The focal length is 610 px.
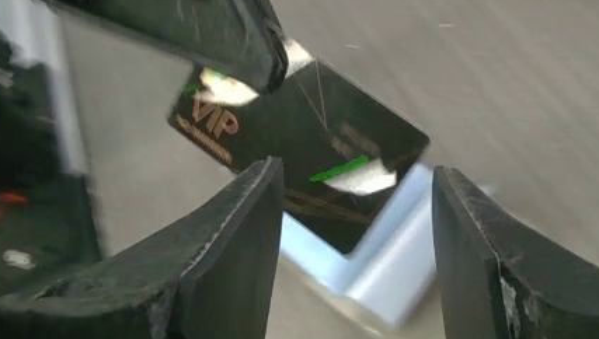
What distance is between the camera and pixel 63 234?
0.44 metres

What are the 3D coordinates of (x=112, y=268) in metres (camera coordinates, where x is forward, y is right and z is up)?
(0.088, -0.025, -0.013)

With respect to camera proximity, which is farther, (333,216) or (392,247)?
(392,247)

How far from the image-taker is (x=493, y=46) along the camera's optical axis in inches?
16.68

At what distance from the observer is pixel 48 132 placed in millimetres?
479

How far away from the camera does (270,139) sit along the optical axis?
0.22 m

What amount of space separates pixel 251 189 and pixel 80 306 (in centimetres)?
6.1

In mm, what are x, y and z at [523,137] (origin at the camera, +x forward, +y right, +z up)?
(383, 147, 20)

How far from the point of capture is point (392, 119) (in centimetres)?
20.3

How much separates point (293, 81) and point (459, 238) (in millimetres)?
121

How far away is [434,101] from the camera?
41.6 centimetres

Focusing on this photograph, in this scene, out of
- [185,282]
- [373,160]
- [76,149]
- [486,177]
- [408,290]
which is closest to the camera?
[185,282]

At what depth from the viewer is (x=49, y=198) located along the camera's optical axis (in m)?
0.46

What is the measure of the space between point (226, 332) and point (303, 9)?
429 mm

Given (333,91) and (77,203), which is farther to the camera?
(77,203)

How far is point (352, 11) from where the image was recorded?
1.569 ft

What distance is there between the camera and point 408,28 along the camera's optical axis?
0.46 meters

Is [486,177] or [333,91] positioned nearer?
[333,91]

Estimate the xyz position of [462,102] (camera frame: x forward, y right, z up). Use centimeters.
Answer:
(40.9, 11.3, 4.6)

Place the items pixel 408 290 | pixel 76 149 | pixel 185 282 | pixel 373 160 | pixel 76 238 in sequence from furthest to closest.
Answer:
pixel 76 149
pixel 76 238
pixel 408 290
pixel 373 160
pixel 185 282

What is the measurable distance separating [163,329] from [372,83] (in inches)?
15.13

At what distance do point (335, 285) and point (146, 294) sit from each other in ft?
0.98

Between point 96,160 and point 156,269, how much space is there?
41.3 centimetres
